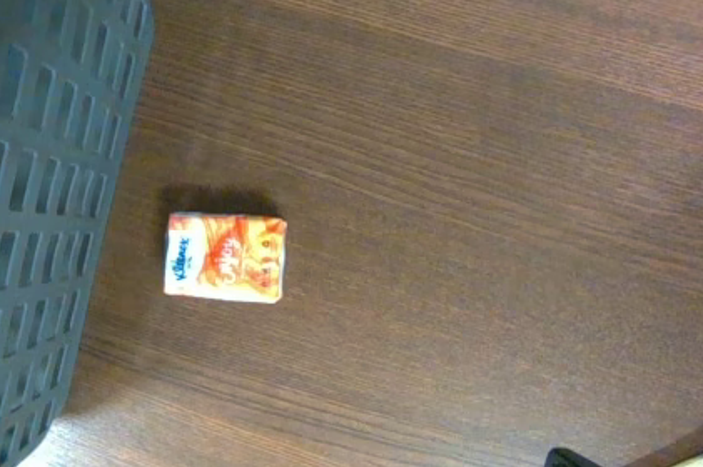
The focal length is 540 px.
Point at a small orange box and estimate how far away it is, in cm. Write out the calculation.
Location: (226, 247)
Opposite edges: (167, 253), (282, 261)
Size in the image = √((282 - 167)² + (261 - 253)²) = 115 px
Real size ≈ 7.4 cm
Distance = focal length · real size / size in the image = 540 · 7.4 / 115 = 34.7 cm
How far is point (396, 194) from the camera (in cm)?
35.1
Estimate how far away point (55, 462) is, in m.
0.400
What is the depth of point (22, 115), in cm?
22.1
